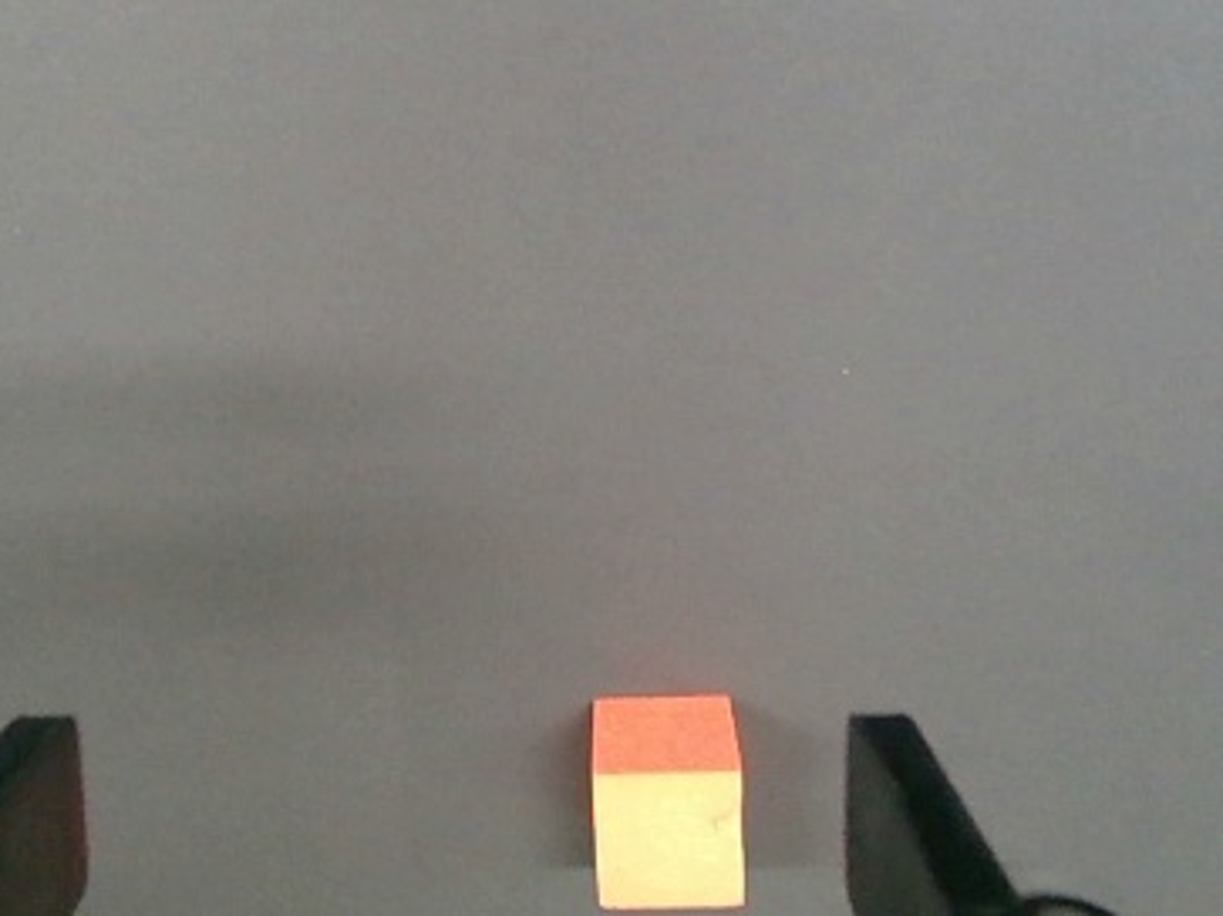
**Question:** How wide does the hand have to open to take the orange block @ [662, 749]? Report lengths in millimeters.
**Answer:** 60

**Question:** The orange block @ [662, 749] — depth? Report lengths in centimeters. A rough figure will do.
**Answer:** 55

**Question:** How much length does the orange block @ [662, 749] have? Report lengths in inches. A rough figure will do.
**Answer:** 3

